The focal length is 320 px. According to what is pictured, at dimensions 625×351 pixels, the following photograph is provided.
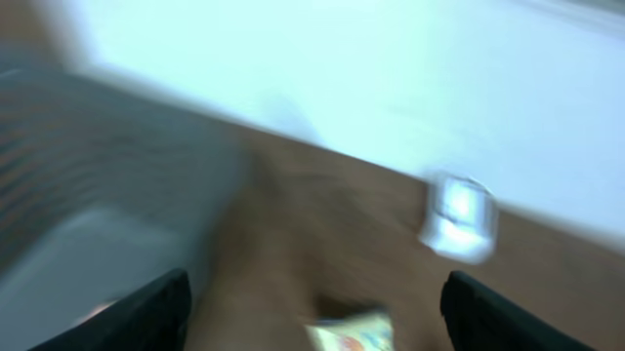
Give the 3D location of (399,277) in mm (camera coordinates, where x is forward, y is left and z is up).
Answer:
(524, -141, -168)

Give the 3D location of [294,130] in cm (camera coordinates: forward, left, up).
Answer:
(65.4, 4.2, 9.4)

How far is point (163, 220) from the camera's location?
492 mm

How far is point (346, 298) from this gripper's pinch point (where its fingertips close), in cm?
42.7

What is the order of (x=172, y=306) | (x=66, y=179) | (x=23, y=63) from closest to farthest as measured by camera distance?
(x=172, y=306) < (x=23, y=63) < (x=66, y=179)

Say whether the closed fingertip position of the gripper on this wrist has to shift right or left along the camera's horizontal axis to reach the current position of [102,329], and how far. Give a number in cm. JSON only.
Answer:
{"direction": "left", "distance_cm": 4.2}

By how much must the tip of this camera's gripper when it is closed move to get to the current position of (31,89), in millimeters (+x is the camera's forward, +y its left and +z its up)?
(222, 286, 122)

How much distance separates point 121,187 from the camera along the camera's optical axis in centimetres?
49.9

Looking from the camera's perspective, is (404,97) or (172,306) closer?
(172,306)

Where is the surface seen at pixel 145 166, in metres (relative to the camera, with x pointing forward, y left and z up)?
(0.555, 0.299, 0.017)

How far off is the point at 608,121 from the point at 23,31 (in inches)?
36.77

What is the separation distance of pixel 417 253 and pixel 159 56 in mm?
608

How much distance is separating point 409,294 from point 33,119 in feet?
1.812

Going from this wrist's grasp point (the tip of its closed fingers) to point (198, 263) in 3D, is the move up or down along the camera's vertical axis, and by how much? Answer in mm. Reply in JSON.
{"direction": "down", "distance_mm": 99}

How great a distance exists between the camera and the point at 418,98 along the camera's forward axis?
1.717ft

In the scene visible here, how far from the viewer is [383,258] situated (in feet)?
1.766

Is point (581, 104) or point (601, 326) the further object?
point (601, 326)

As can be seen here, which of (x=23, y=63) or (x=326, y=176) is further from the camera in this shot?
(x=326, y=176)

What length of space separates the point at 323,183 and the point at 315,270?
172mm

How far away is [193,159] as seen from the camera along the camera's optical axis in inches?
23.33

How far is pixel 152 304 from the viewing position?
3.13 inches

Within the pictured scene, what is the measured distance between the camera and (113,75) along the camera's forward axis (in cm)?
67.7

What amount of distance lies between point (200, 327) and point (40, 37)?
56.9 centimetres

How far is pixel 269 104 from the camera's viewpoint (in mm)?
624

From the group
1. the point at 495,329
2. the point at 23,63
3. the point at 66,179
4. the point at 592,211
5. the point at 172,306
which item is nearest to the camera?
the point at 495,329

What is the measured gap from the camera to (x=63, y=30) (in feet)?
1.932

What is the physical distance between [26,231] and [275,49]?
1.430ft
